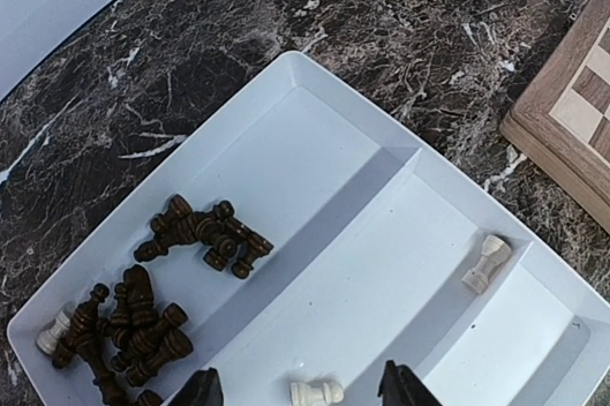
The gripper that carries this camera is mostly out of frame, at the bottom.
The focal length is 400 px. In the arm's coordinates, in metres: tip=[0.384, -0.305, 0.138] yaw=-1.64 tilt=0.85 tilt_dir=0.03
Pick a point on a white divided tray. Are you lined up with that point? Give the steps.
White divided tray: at (375, 224)
Spot straight below the gripper: (324, 364)
Gap right in the picture ≈ 0.033 m
Gap up in the picture ≈ 0.078 m
Picture right, in the arm's axes = (cos(yaw), sin(yaw)) = (cos(-1.64), sin(-1.64)) = (-0.069, -0.998)
Picture up, in the arm's axes = (-sin(yaw), cos(yaw)) = (0.998, -0.069)
Move = gap right × picture right + gap up × picture up = 0.033 × (-0.069, -0.998) + 0.078 × (0.998, -0.069) = (0.076, -0.038) m
Goal = tip + move = (0.384, -0.305) + (0.076, -0.038) = (0.460, -0.343) m
Length of the move = √(0.076² + (-0.038)²) = 0.085 m
Lined up (within 0.02 m)? 0.085 ≥ 0.02, so no
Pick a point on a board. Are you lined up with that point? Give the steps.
Board: at (590, 120)
Spot straight below the gripper: (324, 364)
Gap right in the picture ≈ 0.186 m
Gap up in the picture ≈ 0.129 m
Picture right, in the arm's axes = (cos(yaw), sin(yaw)) = (cos(-1.64), sin(-1.64)) = (-0.069, -0.998)
Picture up, in the arm's axes = (-sin(yaw), cos(yaw)) = (0.998, -0.069)
Move = gap right × picture right + gap up × picture up = 0.186 × (-0.069, -0.998) + 0.129 × (0.998, -0.069) = (0.116, -0.195) m
Goal = tip + move = (0.384, -0.305) + (0.116, -0.195) = (0.500, -0.500) m
Length of the move = √(0.116² + (-0.195)²) = 0.227 m
Lined up (within 0.02 m)? 0.227 ≥ 0.02, so no
